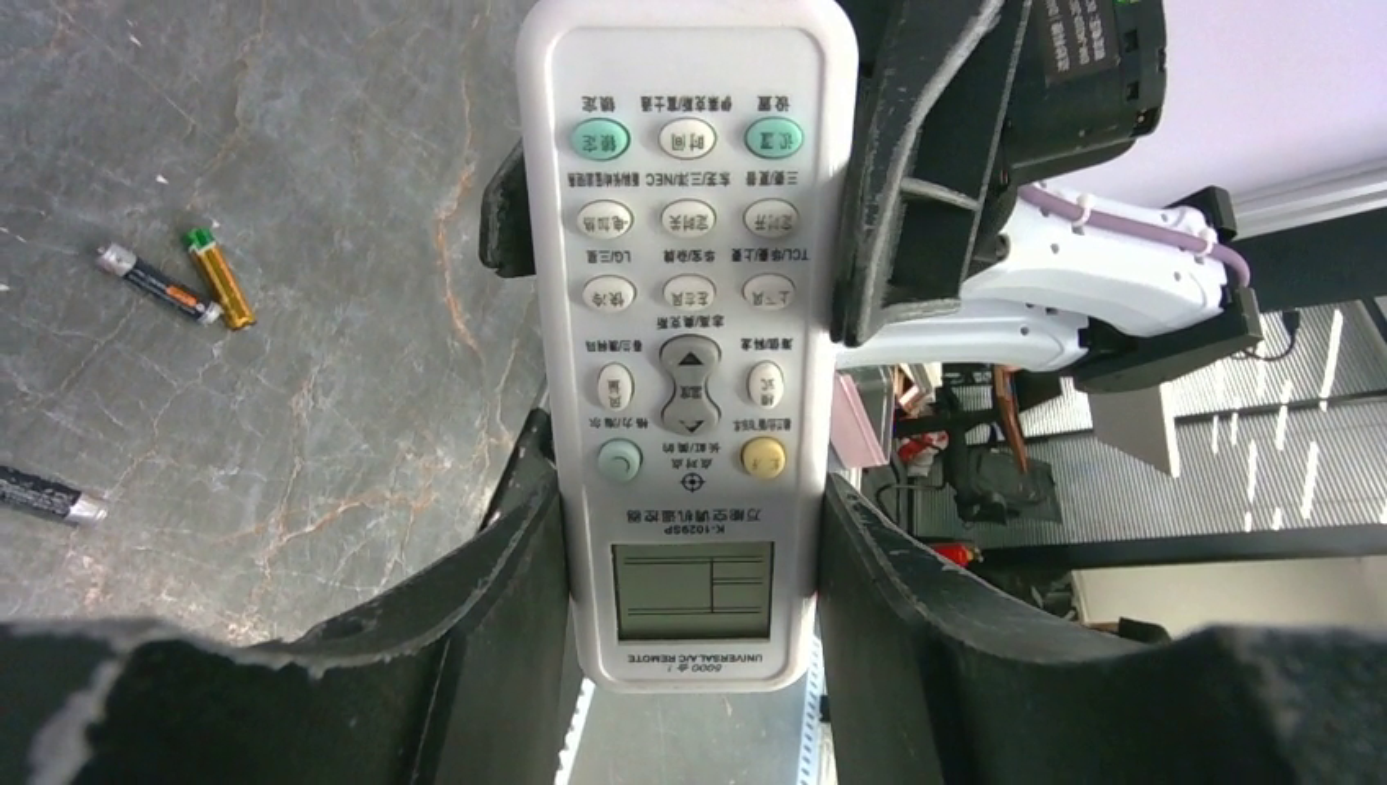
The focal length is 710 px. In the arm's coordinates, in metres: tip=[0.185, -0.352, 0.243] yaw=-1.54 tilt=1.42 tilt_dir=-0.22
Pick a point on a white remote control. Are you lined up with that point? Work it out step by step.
White remote control: at (686, 97)
Where the gripper would land if lowered straight down: (165, 573)
Offset right in the picture: about -0.060 m (measured in the arm's xy plane; from this camera angle, the point appears right of the landing spot)
Offset up in the picture: about 0.036 m
Picture right, in the arm's axes = (cos(yaw), sin(yaw)) = (cos(-1.54), sin(-1.54)) = (0.031, -1.000)
Picture up, in the arm's axes = (-sin(yaw), cos(yaw)) = (1.000, 0.031)
Move = offset right * picture right + offset up * picture up = -0.060 * (0.031, -1.000) + 0.036 * (1.000, 0.031) = (0.034, 0.061) m
Target = tip + move = (0.185, -0.352) + (0.034, 0.061) = (0.219, -0.291) m
Length of the move = sqrt(0.034^2 + 0.061^2) = 0.070 m
Lined up (within 0.02 m)? 0.070 >= 0.02, so no
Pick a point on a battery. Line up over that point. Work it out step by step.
Battery: at (118, 260)
Where the gripper would land if lowered straight down: (165, 573)
Offset right in the picture: about -0.048 m
Offset up in the picture: about 0.107 m
Picture right, in the arm's axes = (cos(yaw), sin(yaw)) = (cos(-1.54), sin(-1.54)) = (0.031, -1.000)
Picture up, in the arm's axes = (-sin(yaw), cos(yaw)) = (1.000, 0.031)
Move = offset right * picture right + offset up * picture up = -0.048 * (0.031, -1.000) + 0.107 * (1.000, 0.031) = (0.106, 0.051) m
Target = tip + move = (0.185, -0.352) + (0.106, 0.051) = (0.291, -0.301) m
Length of the move = sqrt(0.106^2 + 0.051^2) = 0.118 m
Lined up before moving (within 0.02 m)? 0.118 >= 0.02, so no
